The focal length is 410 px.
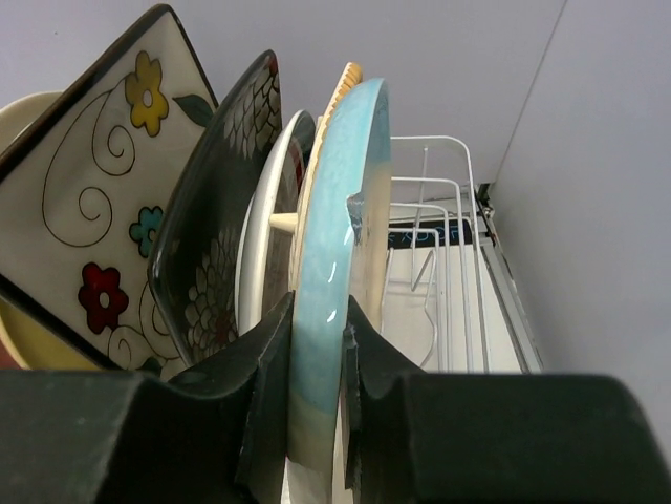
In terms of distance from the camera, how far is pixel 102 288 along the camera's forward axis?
0.219 m

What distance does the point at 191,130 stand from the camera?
0.301m

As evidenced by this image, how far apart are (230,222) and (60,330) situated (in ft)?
0.397

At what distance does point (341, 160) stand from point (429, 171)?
35.2 centimetres

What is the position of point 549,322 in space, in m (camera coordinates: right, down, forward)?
(0.195, 0.059, 0.372)

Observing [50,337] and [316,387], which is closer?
[316,387]

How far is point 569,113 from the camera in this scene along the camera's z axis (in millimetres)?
322

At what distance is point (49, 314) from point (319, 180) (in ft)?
0.480

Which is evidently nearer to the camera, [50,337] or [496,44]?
[50,337]

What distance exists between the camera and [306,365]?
10.8 centimetres

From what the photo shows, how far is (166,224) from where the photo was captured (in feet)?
0.551

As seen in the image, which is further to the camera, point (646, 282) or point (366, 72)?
point (366, 72)

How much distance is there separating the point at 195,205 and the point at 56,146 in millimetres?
66

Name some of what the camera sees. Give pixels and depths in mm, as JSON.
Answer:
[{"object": "cream floral plate", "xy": [94, 200], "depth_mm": 216}, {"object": "round white plate", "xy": [267, 243], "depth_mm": 186}, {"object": "blue-cream plate", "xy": [325, 243], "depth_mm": 111}, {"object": "black floral plate", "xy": [215, 231], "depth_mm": 253}]

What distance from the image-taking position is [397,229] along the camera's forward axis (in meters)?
0.403

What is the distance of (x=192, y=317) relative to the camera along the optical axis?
23.3 cm

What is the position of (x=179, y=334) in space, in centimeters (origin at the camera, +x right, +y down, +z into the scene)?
(-7.5, 3.7, 19.7)

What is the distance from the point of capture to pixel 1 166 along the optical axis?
16.1cm
